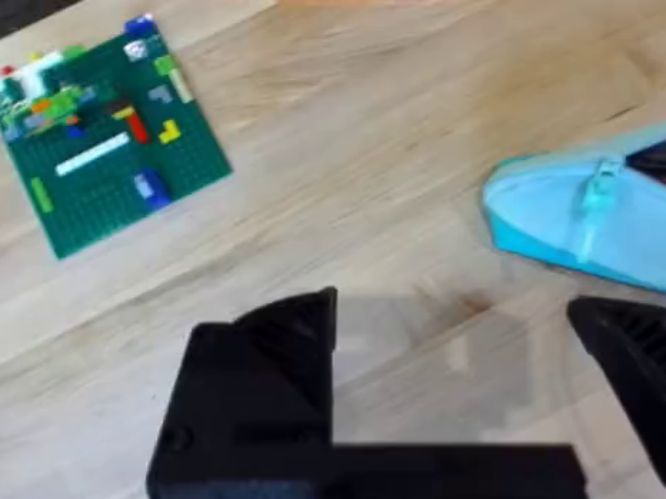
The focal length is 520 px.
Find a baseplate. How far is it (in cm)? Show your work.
Location: (97, 202)
Opposite edges: (22, 180), (181, 100)
Size in pixels = √((181 - 22)² + (180 - 100)²) = 178 px
Real size ≈ 14.9 cm
Distance from the camera = focal length · real size / size in pixels = 520 · 14.9 / 178 = 43.5 cm
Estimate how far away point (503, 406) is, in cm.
39.7
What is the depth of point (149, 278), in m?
0.422
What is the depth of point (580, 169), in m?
0.333
